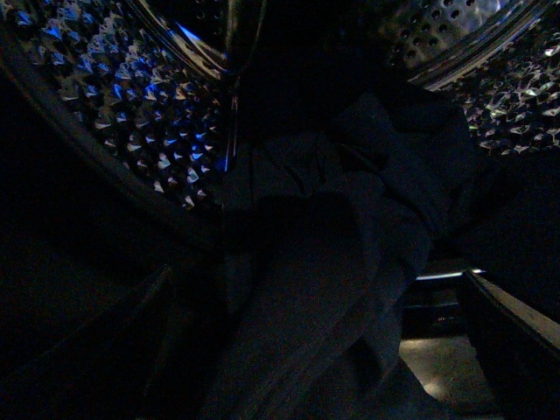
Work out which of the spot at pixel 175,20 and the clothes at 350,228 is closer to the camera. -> The clothes at 350,228 is closer to the camera.
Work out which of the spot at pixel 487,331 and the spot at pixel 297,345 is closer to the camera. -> The spot at pixel 487,331 is closer to the camera.
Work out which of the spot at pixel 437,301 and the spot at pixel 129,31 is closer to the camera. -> The spot at pixel 437,301 is closer to the camera.
